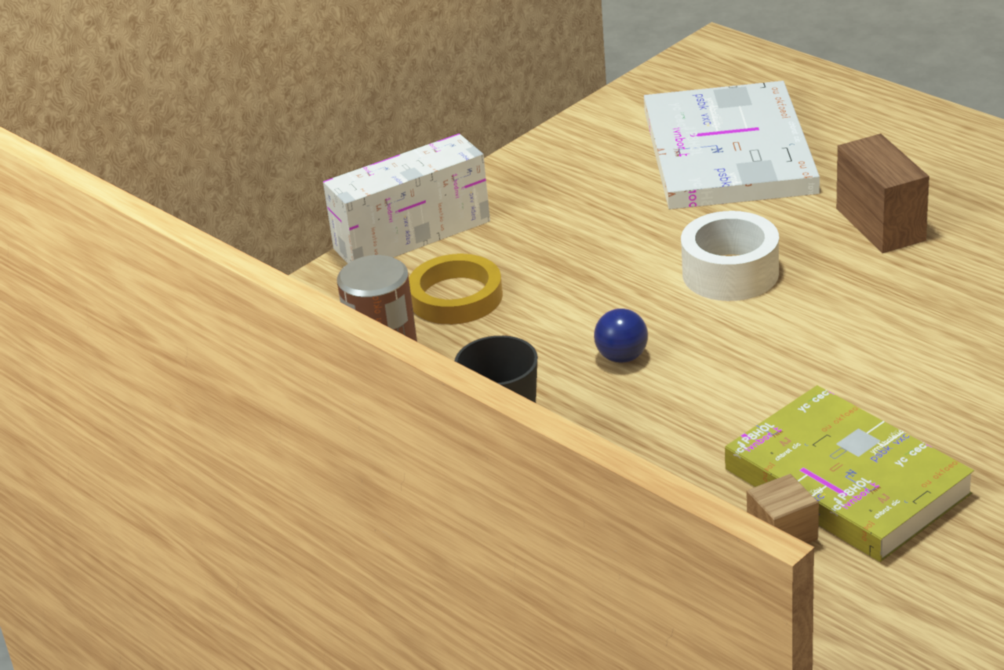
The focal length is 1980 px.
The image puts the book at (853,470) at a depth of 1.85 m.
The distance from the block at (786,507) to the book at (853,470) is 0.10 m.
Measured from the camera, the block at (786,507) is 1.78 m away.
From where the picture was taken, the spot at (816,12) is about 4.03 m away.
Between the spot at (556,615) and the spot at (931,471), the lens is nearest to the spot at (556,615).
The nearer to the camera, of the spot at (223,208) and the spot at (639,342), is the spot at (639,342).
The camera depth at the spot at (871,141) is 2.22 m.
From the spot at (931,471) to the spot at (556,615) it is 0.65 m.
